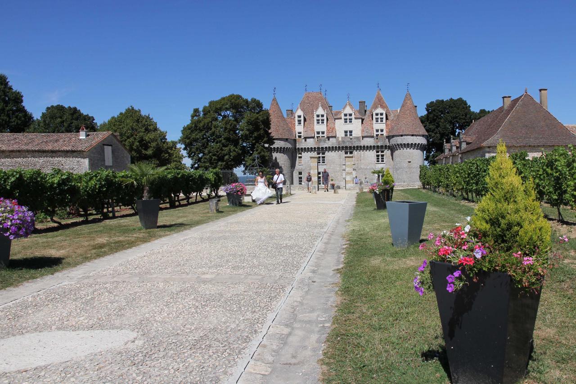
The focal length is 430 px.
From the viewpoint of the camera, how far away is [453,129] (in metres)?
64.3

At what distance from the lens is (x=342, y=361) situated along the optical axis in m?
3.72

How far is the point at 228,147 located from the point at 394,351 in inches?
1733

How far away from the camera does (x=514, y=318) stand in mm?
2896

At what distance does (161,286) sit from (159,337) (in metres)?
2.11

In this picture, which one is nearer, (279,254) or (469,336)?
(469,336)

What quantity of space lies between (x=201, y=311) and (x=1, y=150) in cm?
3891

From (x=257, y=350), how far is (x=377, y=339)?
3.72ft

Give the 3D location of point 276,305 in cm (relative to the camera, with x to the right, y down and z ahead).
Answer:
(-14, 142, 539)

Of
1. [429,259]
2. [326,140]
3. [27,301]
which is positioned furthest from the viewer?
[326,140]

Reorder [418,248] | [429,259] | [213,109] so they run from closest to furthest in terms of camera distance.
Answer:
[429,259]
[418,248]
[213,109]

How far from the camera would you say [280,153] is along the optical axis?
55.5 metres

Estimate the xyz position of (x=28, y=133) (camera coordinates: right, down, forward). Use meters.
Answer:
(-23.82, -5.33, 39.69)

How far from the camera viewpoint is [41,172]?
14281 millimetres

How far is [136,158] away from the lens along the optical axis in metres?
52.6

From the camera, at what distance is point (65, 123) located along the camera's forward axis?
198 feet

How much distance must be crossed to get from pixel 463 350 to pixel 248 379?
1.65 metres

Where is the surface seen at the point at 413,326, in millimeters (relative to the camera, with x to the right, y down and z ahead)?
(1261, 1349, 4332)

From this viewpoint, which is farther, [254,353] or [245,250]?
[245,250]

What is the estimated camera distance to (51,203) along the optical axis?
1480 cm

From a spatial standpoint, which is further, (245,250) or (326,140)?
(326,140)

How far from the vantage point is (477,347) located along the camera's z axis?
301cm

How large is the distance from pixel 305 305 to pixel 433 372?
2218 mm
